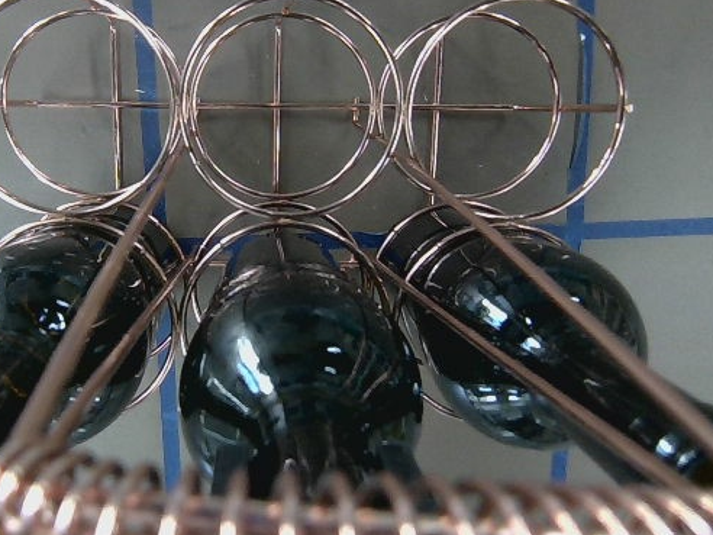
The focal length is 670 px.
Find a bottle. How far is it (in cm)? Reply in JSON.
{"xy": [312, 412], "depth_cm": 15.7}
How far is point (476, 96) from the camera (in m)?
0.367
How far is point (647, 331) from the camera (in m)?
0.397
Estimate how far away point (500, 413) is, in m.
0.226
